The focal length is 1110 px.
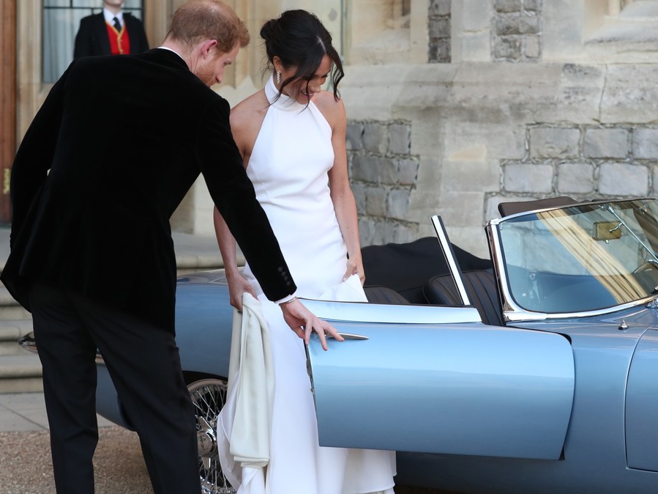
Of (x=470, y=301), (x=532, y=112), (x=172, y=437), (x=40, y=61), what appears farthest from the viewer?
(x=40, y=61)

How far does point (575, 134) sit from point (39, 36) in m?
4.71

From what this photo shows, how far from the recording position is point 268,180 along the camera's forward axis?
3695 mm

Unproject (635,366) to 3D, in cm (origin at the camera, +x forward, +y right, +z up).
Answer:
(317, 88, -34)

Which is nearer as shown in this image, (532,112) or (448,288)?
(448,288)

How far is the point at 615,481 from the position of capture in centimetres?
318

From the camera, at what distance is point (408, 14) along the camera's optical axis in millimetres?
8964

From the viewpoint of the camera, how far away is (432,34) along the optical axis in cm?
824

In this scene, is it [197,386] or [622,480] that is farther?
[197,386]

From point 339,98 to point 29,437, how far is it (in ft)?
8.08

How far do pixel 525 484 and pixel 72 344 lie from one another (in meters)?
1.41

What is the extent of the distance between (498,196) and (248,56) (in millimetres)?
3004

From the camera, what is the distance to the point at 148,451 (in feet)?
10.3

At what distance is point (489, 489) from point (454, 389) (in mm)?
439

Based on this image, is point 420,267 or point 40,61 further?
point 40,61

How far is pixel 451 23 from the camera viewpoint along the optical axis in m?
7.98

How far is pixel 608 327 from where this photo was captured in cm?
347

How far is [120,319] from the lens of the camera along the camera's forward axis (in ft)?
10.2

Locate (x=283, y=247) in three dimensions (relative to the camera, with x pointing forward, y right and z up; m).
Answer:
(3.74, -0.15, 0.00)

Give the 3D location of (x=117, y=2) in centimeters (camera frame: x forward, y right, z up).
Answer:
(868, -164, 189)

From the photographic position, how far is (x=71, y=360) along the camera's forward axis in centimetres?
319

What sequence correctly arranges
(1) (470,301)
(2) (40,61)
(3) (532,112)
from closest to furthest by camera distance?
(1) (470,301) < (3) (532,112) < (2) (40,61)

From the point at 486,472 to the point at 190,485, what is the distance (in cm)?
92
